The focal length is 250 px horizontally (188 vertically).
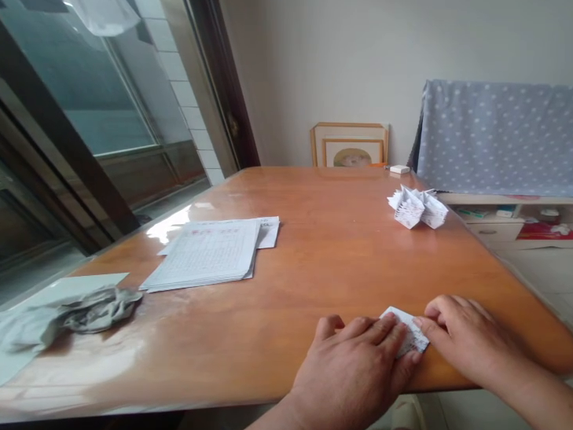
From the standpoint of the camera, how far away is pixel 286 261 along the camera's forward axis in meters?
0.509

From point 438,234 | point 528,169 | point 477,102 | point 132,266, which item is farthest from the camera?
point 528,169

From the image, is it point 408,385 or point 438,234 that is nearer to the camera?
point 408,385

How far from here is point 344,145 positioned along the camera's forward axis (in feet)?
5.546

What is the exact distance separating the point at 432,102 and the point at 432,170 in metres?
0.459

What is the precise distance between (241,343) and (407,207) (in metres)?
0.451

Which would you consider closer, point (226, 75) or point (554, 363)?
point (554, 363)

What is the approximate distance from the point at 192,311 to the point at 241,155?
1282 mm

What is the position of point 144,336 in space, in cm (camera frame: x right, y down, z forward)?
(-17.6, 21.5, 40.8)

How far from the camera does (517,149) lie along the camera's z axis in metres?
1.170

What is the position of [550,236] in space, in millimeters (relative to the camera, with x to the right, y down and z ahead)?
(1919, 209, 1354)

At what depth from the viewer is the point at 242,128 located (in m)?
1.493

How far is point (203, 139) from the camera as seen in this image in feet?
5.386

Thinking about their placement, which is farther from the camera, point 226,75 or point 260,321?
point 226,75

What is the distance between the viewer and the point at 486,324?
22.3 cm

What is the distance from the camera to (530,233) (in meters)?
1.432

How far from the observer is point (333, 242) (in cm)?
55.6

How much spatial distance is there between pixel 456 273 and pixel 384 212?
34.3 centimetres

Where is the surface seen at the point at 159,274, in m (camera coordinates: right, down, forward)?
(-0.210, 0.141, 0.540)

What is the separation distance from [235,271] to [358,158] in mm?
1377

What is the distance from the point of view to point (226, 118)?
1.409m

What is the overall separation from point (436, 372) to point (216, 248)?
18.75 inches

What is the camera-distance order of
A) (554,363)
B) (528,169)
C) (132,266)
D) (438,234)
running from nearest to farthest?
(554,363) → (438,234) → (132,266) → (528,169)
